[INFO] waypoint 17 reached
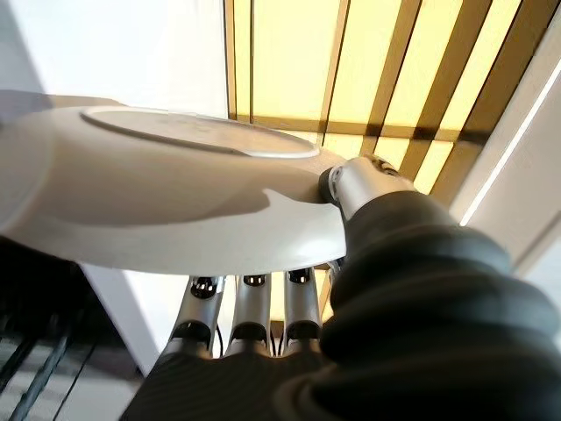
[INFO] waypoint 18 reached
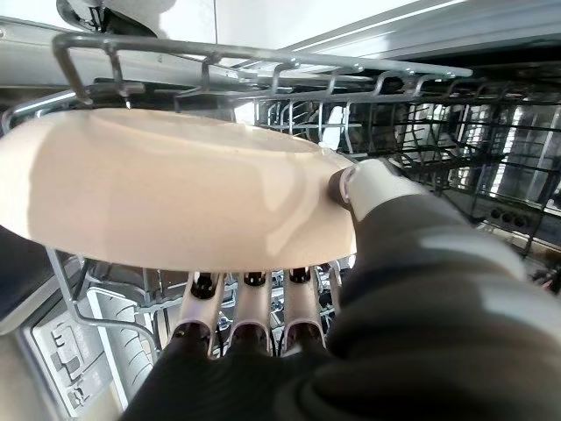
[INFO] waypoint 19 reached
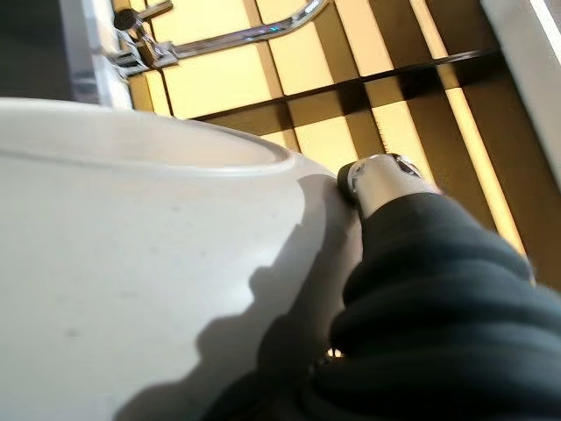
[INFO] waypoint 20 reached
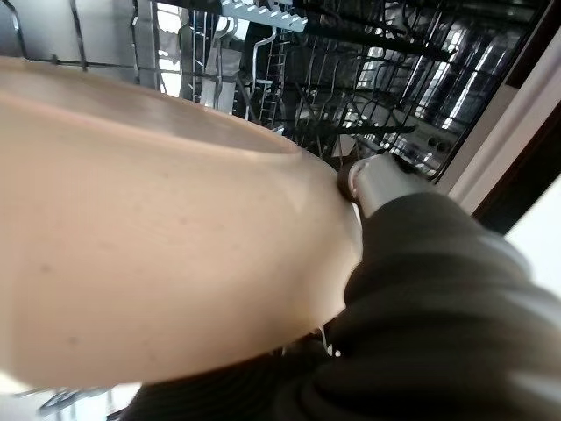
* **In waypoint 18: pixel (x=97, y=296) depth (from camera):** 0.214 m
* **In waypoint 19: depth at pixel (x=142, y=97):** 0.490 m
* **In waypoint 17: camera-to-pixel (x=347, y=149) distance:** 0.824 m
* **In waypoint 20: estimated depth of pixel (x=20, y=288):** 0.054 m
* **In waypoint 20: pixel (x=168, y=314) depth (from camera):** 0.061 m
